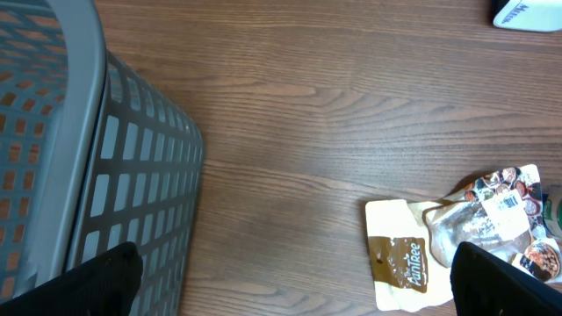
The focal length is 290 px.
* **the packet at (486, 215) depth along approach from fingertips:** 20.0 cm.
* **the grey basket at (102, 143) camera depth:** 16.1 cm.
* **lateral move to align with the grey basket:** Left 10.2 cm.
